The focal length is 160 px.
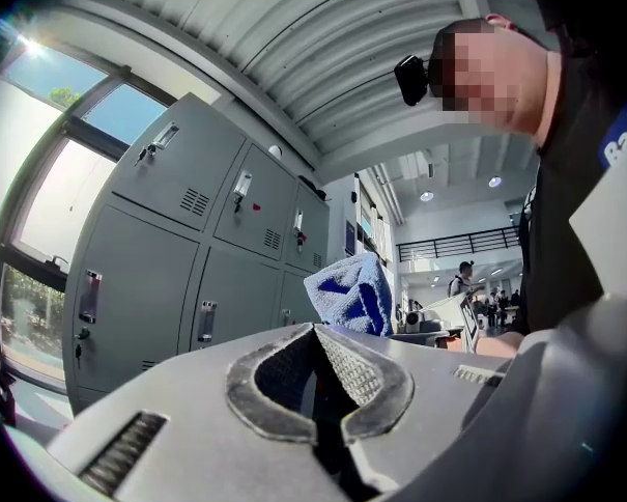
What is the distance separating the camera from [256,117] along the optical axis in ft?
3.649

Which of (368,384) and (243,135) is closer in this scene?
(368,384)

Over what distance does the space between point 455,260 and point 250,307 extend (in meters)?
6.339

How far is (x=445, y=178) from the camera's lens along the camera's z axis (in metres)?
3.847

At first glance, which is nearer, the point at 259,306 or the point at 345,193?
the point at 259,306

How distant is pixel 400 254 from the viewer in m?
5.467

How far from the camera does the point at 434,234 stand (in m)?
4.788

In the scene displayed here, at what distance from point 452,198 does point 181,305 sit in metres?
6.884

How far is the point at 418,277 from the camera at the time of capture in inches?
203.37

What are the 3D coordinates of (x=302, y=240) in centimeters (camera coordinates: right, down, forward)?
(-4.8, -4.6, 65.6)

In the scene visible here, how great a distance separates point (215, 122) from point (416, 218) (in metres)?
6.511

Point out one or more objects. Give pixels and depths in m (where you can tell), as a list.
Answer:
- cloth [352, 294]: 0.119 m
- lockers [155, 256]

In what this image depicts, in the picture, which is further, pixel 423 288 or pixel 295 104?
pixel 423 288

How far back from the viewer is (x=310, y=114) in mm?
1231

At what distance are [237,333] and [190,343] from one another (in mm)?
140

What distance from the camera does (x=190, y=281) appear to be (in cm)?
33.5

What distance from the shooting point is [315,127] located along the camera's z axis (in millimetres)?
1369

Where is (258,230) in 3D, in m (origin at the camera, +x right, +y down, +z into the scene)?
(-0.193, -0.071, 0.530)
